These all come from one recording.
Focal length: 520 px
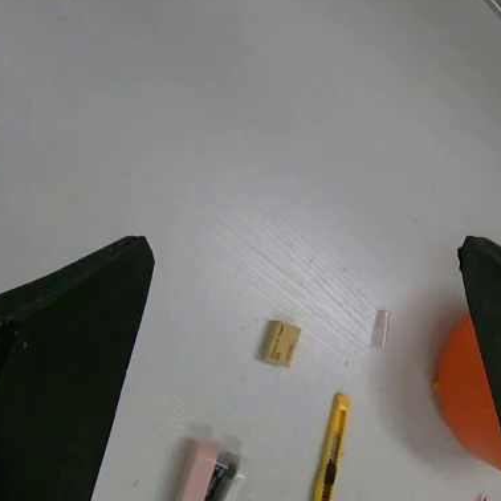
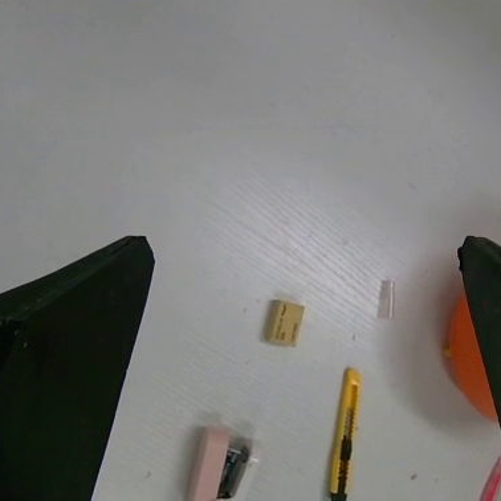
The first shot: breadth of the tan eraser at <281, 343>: 1.1 inches
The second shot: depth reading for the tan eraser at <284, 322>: 15.8 inches
